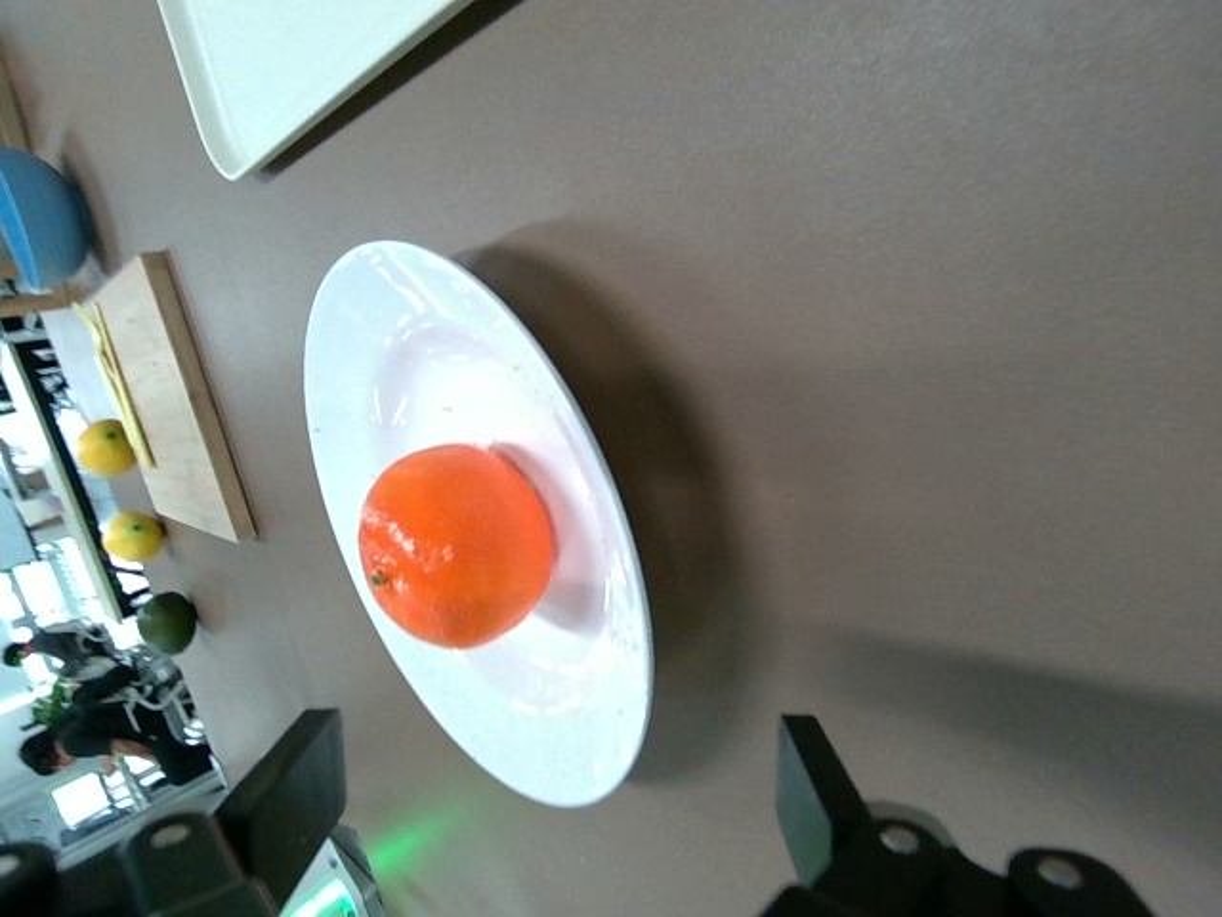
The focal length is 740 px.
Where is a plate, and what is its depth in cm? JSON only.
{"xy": [422, 362], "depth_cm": 29.5}
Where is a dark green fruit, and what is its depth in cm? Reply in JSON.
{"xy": [167, 619], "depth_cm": 92.3}
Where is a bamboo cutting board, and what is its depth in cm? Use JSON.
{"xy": [193, 482], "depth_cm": 65.4}
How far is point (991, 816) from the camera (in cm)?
18.6
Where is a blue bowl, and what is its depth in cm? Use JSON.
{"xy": [44, 214], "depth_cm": 68.4}
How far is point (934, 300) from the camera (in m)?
0.158
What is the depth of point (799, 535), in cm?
20.4
